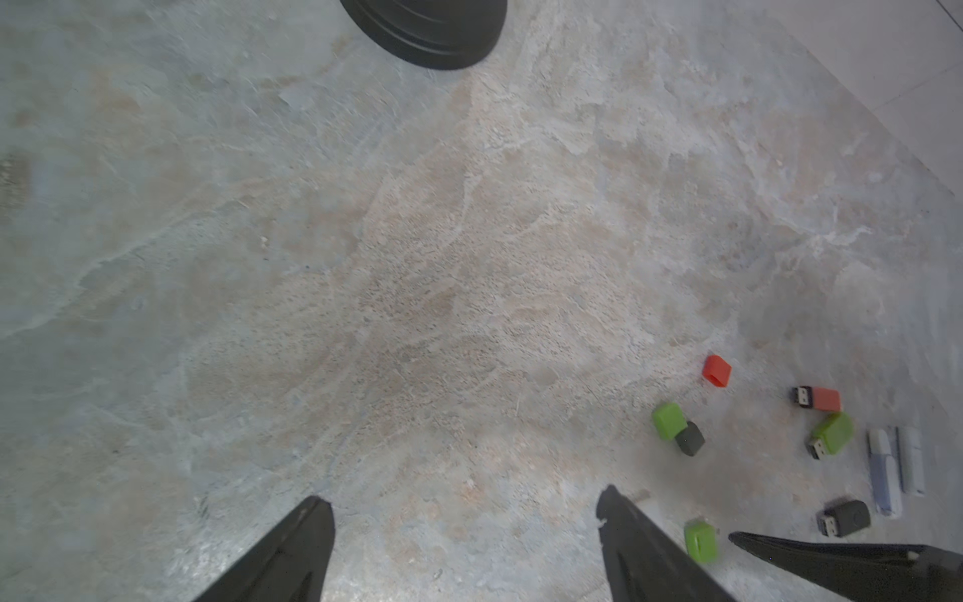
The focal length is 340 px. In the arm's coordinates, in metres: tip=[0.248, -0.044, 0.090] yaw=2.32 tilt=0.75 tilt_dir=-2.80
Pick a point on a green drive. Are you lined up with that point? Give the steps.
Green drive: at (830, 436)
Where the gripper would land if lowered vertically: (414, 456)
Gap right in the image ≈ 0.330 m
Gap up in the image ≈ -0.005 m, after correcting for the viewing angle (in raw pixels, the point is above the landing spot)
Image right, in the arm's axes = (cos(yaw), sin(yaw)) = (cos(2.32), sin(2.32)) = (-0.681, 0.732)
Image up, in the arm's axes = (-sin(yaw), cos(yaw)) = (-0.732, -0.681)
Move = gap right × image right + gap up × image up = 0.330 × (-0.681, 0.732) + (-0.005) × (-0.732, -0.681) = (-0.221, 0.245) m
New position = tip + move = (0.248, -0.044) + (-0.221, 0.245) = (0.027, 0.201) m
Distance to move = √((-0.221)² + 0.245²) = 0.330 m
Lined up (within 0.02 m)? 0.330 ≥ 0.02, so no
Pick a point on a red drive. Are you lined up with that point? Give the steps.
Red drive: at (817, 398)
Where the gripper would land if lowered vertically: (414, 456)
Gap right in the image ≈ 0.325 m
Gap up in the image ≈ 0.022 m
Image right, in the arm's axes = (cos(yaw), sin(yaw)) = (cos(2.32), sin(2.32)) = (-0.681, 0.732)
Image up, in the arm's axes = (-sin(yaw), cos(yaw)) = (-0.732, -0.681)
Move = gap right × image right + gap up × image up = 0.325 × (-0.681, 0.732) + 0.022 × (-0.732, -0.681) = (-0.237, 0.223) m
New position = tip + move = (0.248, -0.044) + (-0.237, 0.223) = (0.011, 0.179) m
Distance to move = √((-0.237)² + 0.223²) = 0.325 m
Lined up (within 0.02 m)? 0.325 ≥ 0.02, so no
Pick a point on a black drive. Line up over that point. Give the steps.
Black drive: at (843, 518)
Where the gripper would land if lowered vertically: (414, 456)
Gap right in the image ≈ 0.333 m
Gap up in the image ≈ -0.062 m
Image right, in the arm's axes = (cos(yaw), sin(yaw)) = (cos(2.32), sin(2.32)) = (-0.681, 0.732)
Image up, in the arm's axes = (-sin(yaw), cos(yaw)) = (-0.732, -0.681)
Move = gap right × image right + gap up × image up = 0.333 × (-0.681, 0.732) + (-0.062) × (-0.732, -0.681) = (-0.181, 0.286) m
New position = tip + move = (0.248, -0.044) + (-0.181, 0.286) = (0.067, 0.242) m
Distance to move = √((-0.181)² + 0.286²) = 0.338 m
Lined up before the move (within 0.02 m)? 0.338 ≥ 0.02, so no
